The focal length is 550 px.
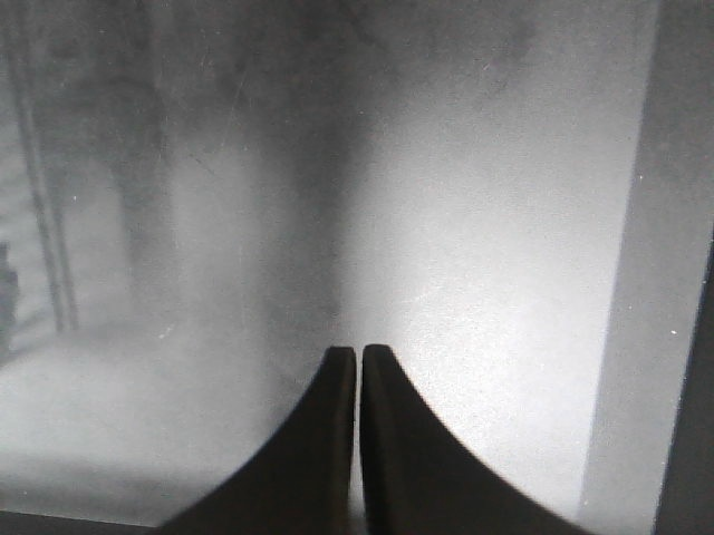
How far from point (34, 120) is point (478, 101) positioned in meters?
0.16

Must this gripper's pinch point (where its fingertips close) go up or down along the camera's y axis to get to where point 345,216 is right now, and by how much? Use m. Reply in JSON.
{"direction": "up", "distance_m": 0.042}

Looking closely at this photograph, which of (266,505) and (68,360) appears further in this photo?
(68,360)

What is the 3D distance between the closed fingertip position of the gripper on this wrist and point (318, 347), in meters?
0.10

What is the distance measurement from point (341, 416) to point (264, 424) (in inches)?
6.50

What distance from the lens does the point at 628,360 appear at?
0.20 m

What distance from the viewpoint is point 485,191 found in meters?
0.22

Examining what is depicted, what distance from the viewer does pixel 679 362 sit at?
0.20 m

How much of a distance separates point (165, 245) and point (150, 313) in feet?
0.10

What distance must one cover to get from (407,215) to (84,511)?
19.6cm

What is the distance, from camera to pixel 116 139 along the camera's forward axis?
206mm

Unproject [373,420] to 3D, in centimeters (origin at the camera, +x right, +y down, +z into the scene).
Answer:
(0.3, 2.9, 9.2)

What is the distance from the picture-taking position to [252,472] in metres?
0.07

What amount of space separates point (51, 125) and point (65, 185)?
0.02 meters

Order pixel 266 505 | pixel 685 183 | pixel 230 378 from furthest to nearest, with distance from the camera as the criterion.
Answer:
1. pixel 230 378
2. pixel 685 183
3. pixel 266 505

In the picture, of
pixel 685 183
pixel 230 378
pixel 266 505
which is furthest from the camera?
pixel 230 378

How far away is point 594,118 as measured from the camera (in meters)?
0.20

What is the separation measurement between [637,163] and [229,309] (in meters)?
0.16

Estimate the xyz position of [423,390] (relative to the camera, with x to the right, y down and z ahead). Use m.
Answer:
(0.028, 0.060, 0.234)

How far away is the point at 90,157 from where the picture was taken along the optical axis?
0.689 feet

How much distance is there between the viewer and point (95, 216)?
217 millimetres

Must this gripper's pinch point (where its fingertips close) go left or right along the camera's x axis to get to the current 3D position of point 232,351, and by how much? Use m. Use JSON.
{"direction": "left", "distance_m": 0.053}

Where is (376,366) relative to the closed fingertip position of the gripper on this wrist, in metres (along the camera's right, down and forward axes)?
(0.003, -0.008, -0.016)

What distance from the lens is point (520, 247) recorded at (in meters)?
0.23

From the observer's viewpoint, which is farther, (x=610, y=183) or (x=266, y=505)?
(x=610, y=183)

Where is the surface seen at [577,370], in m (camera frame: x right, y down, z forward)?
(0.093, 0.052, 0.236)
